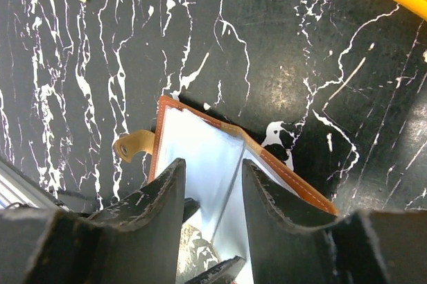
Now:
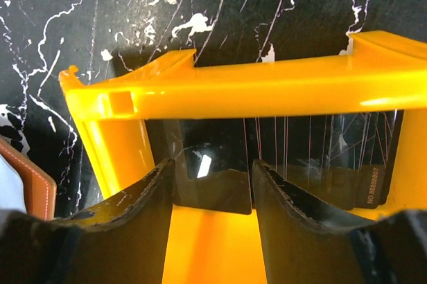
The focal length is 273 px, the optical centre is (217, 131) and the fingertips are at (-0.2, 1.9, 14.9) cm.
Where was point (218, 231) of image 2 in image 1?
out of view
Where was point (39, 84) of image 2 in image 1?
[327, 97]
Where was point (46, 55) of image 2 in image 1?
[346, 65]
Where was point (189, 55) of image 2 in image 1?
out of view
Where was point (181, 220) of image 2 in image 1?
out of view
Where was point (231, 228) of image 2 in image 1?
out of view
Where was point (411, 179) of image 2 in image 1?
out of view
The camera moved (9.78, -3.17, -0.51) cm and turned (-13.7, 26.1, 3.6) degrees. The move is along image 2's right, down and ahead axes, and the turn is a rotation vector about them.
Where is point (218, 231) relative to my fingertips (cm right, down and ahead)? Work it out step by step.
Match in image 1: out of view, so can't triangulate
Estimated depth: about 17.0 cm
Right of the camera = (x - centre x) * depth / focal length = (218 - 217) * 17.0 / 273 = 0.1 cm
Down from the camera = (y - centre y) * depth / focal length = (231 - 131) * 17.0 / 273 = 6.2 cm
From the fingertips = (right, down, depth) - fingertips = (0.1, 6.2, 17.0) - (-0.2, 1.9, 14.9) = (0.3, 4.3, 2.1) cm
Is that point where the fingertips would close? no
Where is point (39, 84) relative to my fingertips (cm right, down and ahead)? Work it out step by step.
Match in image 1: (327, 97)
Lens distortion: small
Corrected for the turn = (327, 97) rotated by (13.7, -26.1, -3.6) degrees = (195, 28)
Parallax in x = 195 - 39 = 156 px
Pixels from centre = 195 - 217 = -22 px
Depth = (focal length * move right - pixels from centre * move ahead) / parallax = (273 * 9.78 - (-22) * (-0.51)) / 156 = (2669.94 - 11.22) / 156 = 2658.72 / 156 = 17.0 cm
Right of the camera: about -11.3 cm
Down from the camera: about -3.0 cm
From the fingertips = (right, down, depth) - fingertips = (-11.3, -3.0, 17.0) - (-0.2, 1.9, 14.9) = (-11.1, -4.9, 2.1) cm
Is that point where the fingertips would close? no
